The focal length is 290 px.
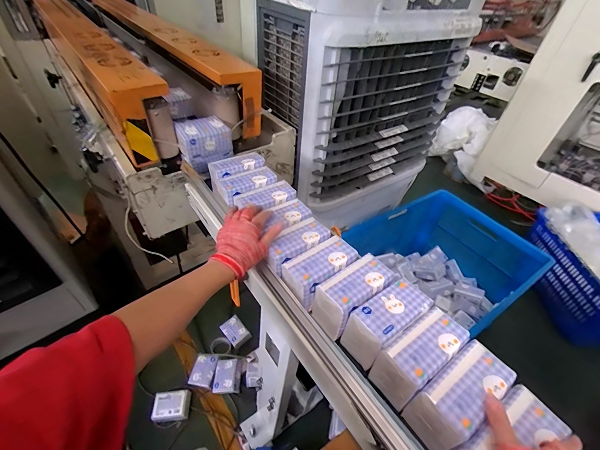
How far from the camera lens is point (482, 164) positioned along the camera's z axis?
84.27 inches

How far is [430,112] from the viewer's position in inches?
44.79

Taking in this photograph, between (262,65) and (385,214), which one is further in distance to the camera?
(385,214)

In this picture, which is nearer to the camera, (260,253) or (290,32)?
(260,253)

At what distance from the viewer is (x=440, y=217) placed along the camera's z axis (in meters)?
1.529

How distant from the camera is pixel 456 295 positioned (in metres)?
1.412

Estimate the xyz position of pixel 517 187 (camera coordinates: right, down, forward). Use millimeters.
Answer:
(1512, -262, 2016)

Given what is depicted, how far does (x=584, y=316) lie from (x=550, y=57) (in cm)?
140.2

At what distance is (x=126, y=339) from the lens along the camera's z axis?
285mm

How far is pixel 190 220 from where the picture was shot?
33.47 inches

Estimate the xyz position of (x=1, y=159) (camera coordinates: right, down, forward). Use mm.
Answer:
(-786, -173, 765)

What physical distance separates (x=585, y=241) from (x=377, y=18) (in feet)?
5.451

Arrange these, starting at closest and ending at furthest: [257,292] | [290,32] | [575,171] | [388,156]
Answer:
1. [257,292]
2. [290,32]
3. [388,156]
4. [575,171]

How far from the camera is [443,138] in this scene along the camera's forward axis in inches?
98.17

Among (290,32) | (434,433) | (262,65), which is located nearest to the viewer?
(434,433)

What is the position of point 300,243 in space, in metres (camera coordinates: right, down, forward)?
(0.002, 0.032, 0.500)

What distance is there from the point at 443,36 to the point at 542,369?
4.500 feet

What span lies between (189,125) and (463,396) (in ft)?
2.407

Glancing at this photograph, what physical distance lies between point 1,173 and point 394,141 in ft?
3.970

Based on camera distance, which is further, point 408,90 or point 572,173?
point 572,173

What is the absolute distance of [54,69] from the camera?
4.479ft

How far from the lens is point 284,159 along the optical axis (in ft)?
3.133

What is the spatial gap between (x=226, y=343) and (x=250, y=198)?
38.05 inches
